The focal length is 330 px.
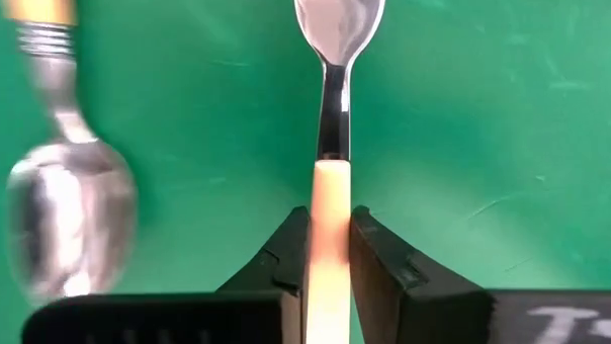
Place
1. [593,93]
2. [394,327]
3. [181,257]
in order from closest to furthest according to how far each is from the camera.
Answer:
[394,327]
[593,93]
[181,257]

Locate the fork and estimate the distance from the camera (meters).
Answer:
(331, 51), 0.097 meters

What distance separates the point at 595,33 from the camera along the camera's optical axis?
0.338ft

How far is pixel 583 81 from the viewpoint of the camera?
0.108m

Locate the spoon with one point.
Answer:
[70, 223]

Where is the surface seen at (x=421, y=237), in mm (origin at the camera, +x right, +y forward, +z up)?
(47, 132, -26)

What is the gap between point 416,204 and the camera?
127mm

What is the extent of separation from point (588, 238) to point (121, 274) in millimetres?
198

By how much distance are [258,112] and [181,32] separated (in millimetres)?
38

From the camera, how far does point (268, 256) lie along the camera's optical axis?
0.071m

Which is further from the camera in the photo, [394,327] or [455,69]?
[455,69]

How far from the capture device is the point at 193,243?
143 millimetres

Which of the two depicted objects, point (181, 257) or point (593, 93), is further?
point (181, 257)

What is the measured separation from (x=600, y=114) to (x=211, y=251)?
0.509ft

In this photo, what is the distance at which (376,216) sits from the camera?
130 millimetres

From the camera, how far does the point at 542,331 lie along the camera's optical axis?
0.115ft

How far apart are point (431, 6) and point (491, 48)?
2.4cm

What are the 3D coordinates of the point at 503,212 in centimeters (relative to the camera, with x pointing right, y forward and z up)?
(7.6, 12.5, -1.6)

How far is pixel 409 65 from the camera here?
11.1 cm
